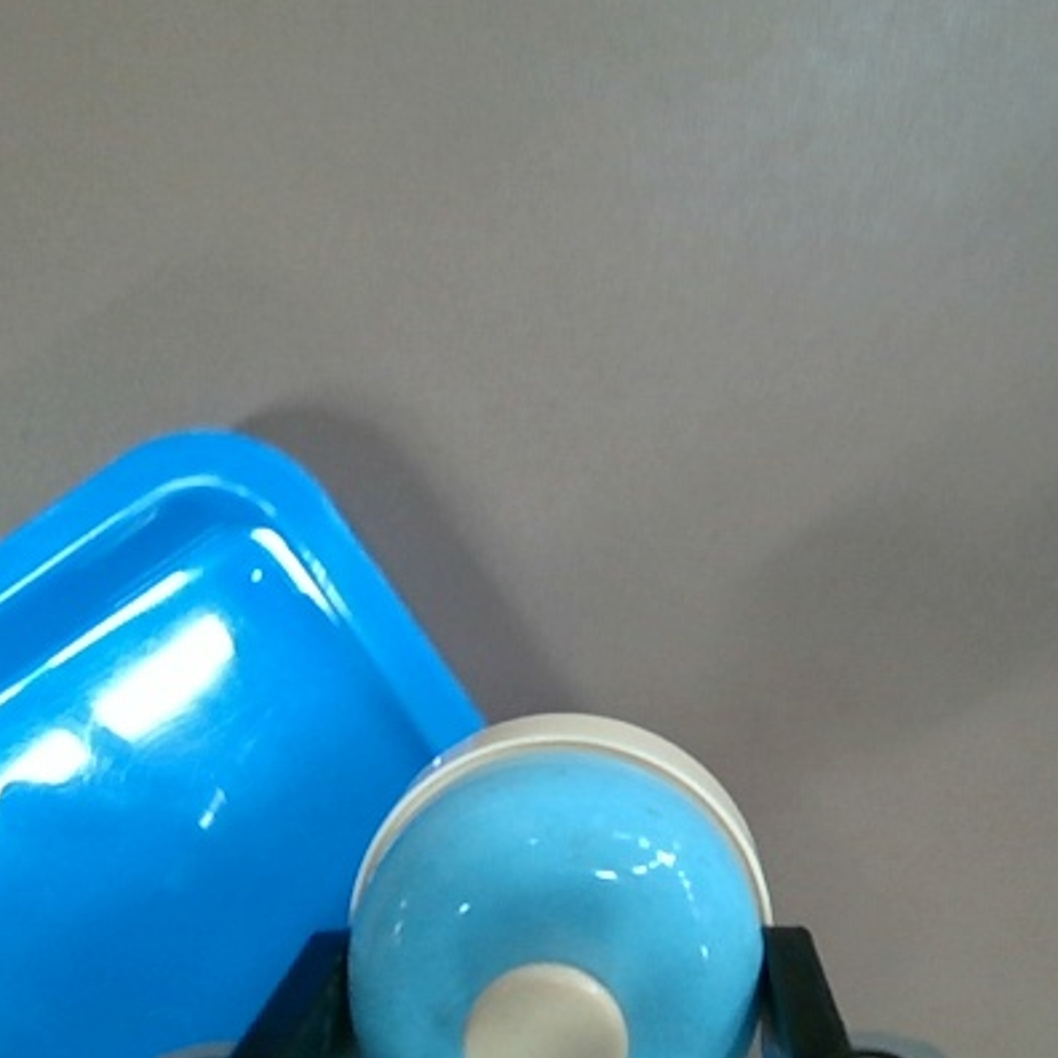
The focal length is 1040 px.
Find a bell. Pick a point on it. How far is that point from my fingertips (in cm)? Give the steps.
Where the fingertips would meet: at (557, 973), depth ≈ 16.4 cm
Bell: at (554, 973), depth ≈ 12.5 cm
Forward = object depth − fingertip depth = 12.5 − 16.4 = -3.9 cm
Right of the fingertips ≈ 0.2 cm
Down from the fingertips ≈ -1.4 cm
Straight-line distance = √(forward² + right² + down²) = √((-3.9)² + 0.2² + (-1.4)²) = 4.1 cm
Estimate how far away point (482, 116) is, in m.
0.269
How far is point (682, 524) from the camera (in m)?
0.280
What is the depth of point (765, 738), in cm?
28.7
